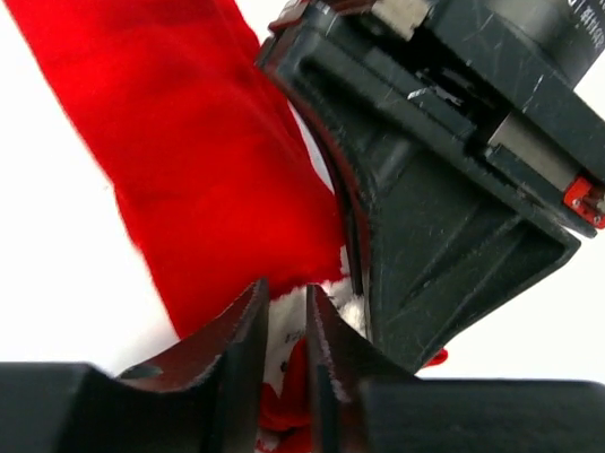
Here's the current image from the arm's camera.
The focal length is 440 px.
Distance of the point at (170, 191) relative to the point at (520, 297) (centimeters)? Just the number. 18.5
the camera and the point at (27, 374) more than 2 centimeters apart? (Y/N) Y
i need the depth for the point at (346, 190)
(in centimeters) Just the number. 12.9
